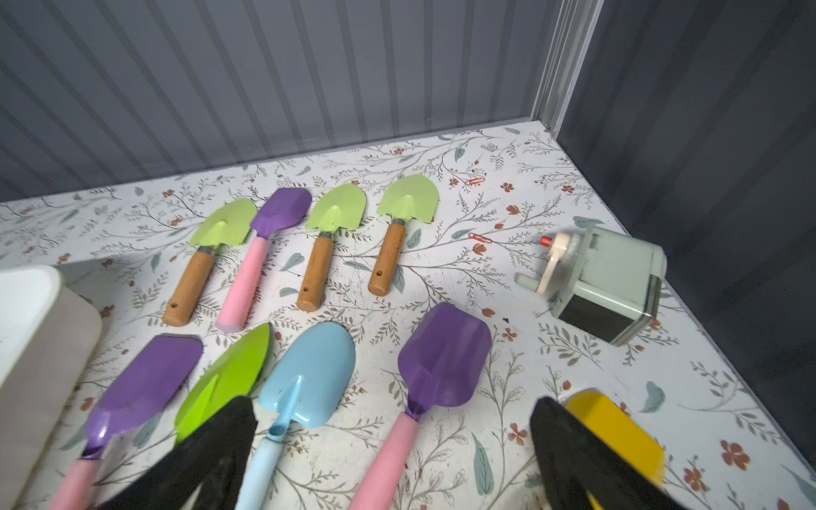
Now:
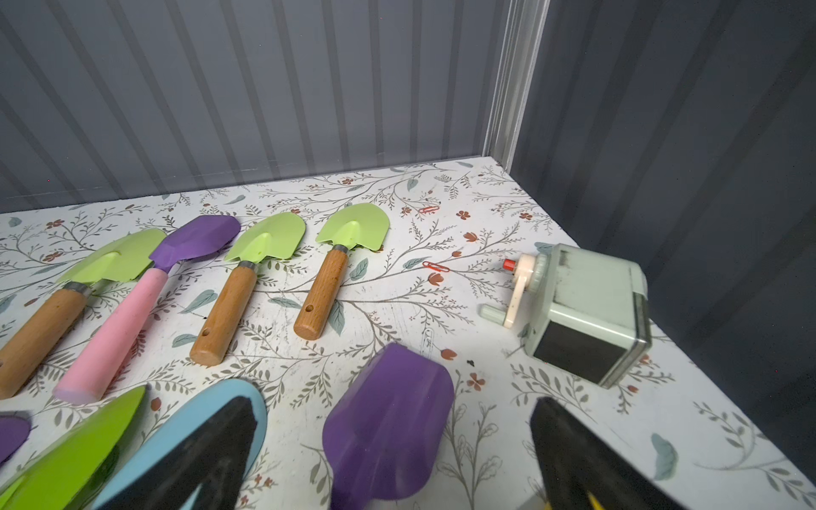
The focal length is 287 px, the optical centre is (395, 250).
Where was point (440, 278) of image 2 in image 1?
[483, 248]
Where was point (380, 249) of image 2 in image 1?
[432, 221]
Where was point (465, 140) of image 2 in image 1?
[513, 103]
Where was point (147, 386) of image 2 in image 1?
[269, 324]
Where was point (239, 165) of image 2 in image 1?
[301, 136]
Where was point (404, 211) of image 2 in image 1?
[452, 182]
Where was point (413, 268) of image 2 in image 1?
[460, 239]
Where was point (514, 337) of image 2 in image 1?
[544, 301]
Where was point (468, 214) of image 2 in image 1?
[512, 187]
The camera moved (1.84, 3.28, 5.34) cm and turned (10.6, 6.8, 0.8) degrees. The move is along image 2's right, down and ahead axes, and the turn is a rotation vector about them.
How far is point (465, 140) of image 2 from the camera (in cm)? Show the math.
In image 1: (513, 103)
Lens distortion: small, but non-square pixels can throw off triangulation
Estimated depth ~ 46.6 cm
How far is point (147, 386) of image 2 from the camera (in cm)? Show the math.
In image 1: (269, 324)
Lens distortion: small
Corrected for the turn = (269, 324) rotated by (-10.6, -6.8, -0.8) degrees = (216, 394)
Shift in x = 216 - 147 = 69 px
Pixels from centre = 216 - 395 = -179 px
Depth = (focal length * move right - pixels from centre * move ahead) / shift = (287 * 1.84 - (-179) * 5.34) / 69 = (528.08 - (-955.86)) / 69 = 1483.94 / 69 = 21.5 cm
